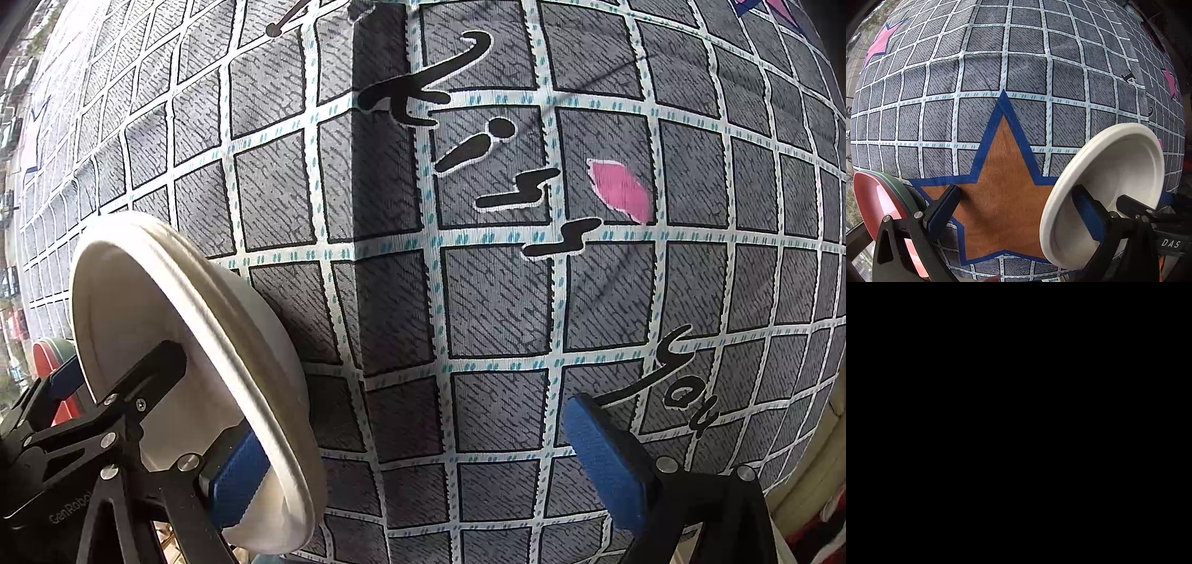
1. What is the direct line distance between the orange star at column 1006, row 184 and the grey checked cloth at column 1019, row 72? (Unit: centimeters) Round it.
12 centimeters.
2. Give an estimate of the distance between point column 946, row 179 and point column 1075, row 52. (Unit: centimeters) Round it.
23 centimeters.
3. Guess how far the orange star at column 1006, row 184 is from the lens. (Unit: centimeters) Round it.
14 centimeters.
